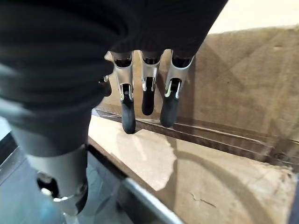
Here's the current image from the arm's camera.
**Estimate depth: the point at (147, 26). Measure in centimetres. Leave out the unit.**
7.0

**Of the point at (265, 51) and the point at (209, 50), which lies nearer to the camera?**
point at (265, 51)

**How much distance separates the camera from the point at (272, 201)? Measure in centimetres. Leave out the unit.**
14.6

**Let me know the depth of the point at (85, 92). Measure in centimetres. Leave out the unit.**
6.2

